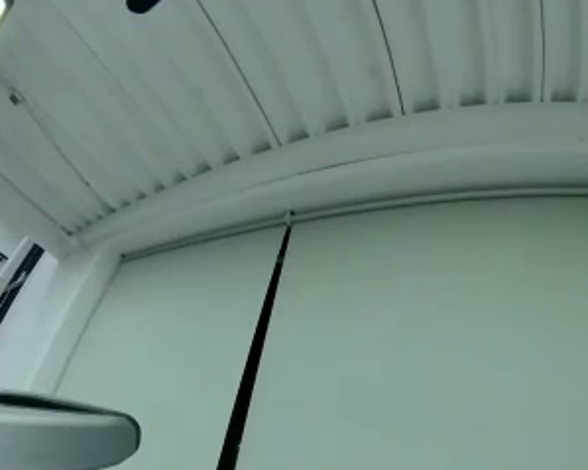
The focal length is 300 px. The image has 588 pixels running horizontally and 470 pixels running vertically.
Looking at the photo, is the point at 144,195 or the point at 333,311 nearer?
the point at 333,311

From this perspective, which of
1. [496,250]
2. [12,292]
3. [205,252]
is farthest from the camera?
[12,292]

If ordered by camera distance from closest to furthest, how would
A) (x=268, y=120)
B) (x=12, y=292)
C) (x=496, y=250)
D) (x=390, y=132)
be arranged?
(x=496, y=250)
(x=390, y=132)
(x=268, y=120)
(x=12, y=292)

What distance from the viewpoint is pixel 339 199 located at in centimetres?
161.2

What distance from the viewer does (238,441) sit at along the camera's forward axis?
962 millimetres

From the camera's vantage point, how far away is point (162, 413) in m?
1.14

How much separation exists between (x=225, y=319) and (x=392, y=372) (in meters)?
0.85

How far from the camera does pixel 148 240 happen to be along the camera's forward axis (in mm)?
2251

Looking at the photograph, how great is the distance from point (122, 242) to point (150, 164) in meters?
0.77

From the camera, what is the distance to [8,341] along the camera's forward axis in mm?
2286

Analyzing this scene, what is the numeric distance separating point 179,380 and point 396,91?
5.739ft

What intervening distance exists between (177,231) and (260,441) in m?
1.60

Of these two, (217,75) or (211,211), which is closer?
(217,75)

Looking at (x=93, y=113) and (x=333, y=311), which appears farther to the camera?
(x=93, y=113)

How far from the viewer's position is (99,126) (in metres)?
1.87

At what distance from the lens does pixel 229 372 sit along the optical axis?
46.07 inches

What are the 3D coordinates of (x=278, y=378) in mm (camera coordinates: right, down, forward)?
(-60, 565, 1077)

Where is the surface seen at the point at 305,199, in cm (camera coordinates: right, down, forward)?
(6.4, -19.3, 166.5)

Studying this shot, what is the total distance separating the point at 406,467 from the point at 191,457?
0.85 m

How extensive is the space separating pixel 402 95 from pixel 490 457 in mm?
1541

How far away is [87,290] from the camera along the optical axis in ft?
6.96

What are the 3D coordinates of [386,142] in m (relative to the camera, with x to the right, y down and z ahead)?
(0.441, -0.459, 1.470)

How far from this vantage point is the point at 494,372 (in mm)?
778
